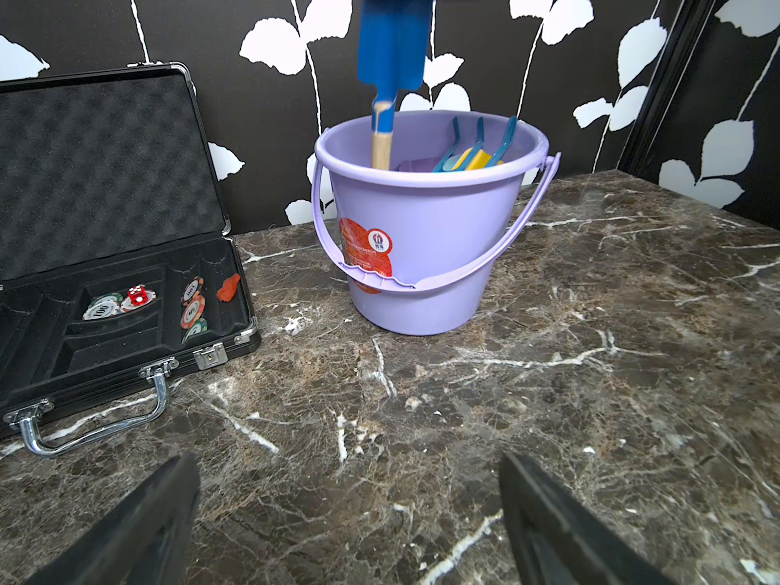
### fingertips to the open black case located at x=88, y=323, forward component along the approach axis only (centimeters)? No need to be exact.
25 centimeters

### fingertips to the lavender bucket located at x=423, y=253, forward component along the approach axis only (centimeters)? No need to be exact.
20 centimeters

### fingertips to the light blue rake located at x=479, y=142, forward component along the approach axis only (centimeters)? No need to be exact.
33 centimeters

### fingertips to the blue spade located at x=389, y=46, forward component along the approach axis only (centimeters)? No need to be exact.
23 centimeters

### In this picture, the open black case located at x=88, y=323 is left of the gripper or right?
left

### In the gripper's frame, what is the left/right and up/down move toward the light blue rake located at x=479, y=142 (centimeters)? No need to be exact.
15 centimeters to the right; 5 centimeters up

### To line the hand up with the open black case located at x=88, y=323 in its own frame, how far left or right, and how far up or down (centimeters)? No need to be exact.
29 centimeters to the left; 12 centimeters down

